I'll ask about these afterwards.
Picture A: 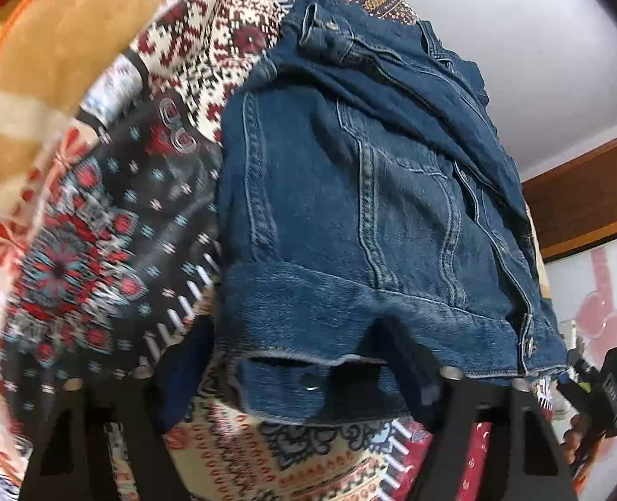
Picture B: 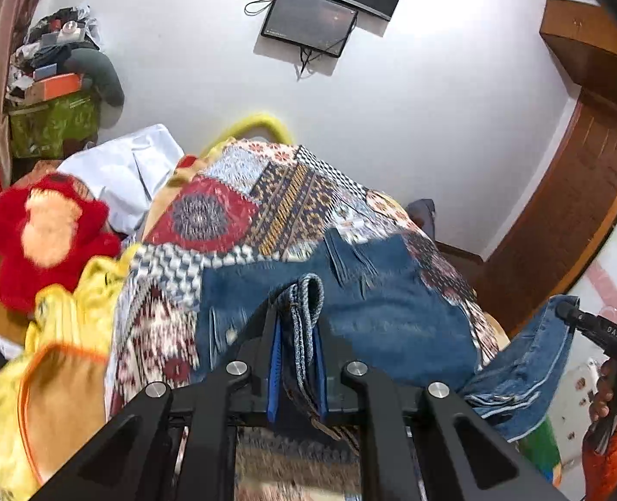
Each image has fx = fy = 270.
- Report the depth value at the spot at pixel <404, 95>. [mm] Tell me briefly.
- 1254 mm.
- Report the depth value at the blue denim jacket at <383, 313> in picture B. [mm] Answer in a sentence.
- The camera is 380 mm from the blue denim jacket at <383, 313> in picture B.
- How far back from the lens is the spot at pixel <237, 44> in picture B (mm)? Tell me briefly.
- Depth: 1008 mm.
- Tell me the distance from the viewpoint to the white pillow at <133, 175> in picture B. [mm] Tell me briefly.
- 597 mm from the camera.
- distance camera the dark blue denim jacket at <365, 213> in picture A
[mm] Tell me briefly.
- About 162 mm.
